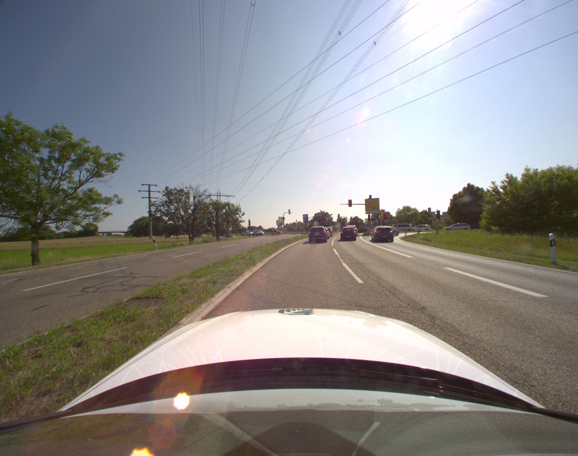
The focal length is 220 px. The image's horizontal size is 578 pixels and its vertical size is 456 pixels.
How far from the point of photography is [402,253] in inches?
452

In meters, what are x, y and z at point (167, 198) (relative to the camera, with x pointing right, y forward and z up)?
(-13.22, 22.83, 2.93)

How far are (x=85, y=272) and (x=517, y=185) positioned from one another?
113 feet

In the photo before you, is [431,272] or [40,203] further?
[40,203]

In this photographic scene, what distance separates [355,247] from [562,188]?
23.2 metres

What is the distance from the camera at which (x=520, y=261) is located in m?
8.60

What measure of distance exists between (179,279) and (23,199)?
32.6 feet

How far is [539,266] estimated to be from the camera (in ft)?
24.6

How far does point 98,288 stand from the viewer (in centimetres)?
551

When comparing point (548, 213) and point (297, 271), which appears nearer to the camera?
point (297, 271)

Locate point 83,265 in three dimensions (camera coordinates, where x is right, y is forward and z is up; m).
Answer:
(-8.89, 9.17, -1.64)

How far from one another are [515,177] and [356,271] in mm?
28414

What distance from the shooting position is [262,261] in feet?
30.1

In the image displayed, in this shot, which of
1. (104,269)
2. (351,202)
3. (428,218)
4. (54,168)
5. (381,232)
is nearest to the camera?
(104,269)

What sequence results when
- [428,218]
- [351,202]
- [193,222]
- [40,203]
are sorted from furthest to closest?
[428,218] → [351,202] → [193,222] → [40,203]

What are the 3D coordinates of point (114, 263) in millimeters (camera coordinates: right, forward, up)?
(-8050, 9724, -1635)

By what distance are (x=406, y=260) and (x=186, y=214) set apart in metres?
23.6

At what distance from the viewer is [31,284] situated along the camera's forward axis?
6.08 meters

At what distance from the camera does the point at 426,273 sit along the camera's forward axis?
6782 millimetres

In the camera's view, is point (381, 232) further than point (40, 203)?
Yes

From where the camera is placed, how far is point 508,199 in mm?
22837

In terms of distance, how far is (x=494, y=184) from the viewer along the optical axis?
996 inches

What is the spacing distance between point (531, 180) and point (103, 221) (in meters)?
36.8
